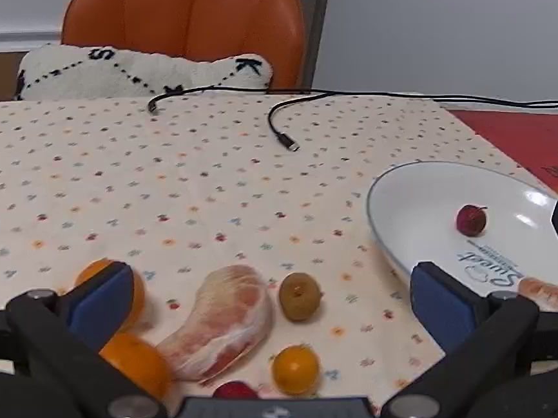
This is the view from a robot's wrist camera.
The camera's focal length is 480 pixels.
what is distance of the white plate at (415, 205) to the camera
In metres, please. 0.366 metres
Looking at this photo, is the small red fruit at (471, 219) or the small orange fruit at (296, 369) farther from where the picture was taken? The small red fruit
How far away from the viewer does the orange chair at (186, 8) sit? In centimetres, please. 92.5 centimetres
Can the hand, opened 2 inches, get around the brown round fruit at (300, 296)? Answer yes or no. Yes
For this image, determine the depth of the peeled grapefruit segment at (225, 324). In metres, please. 0.231 metres
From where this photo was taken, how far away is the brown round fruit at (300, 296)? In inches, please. 10.1 inches
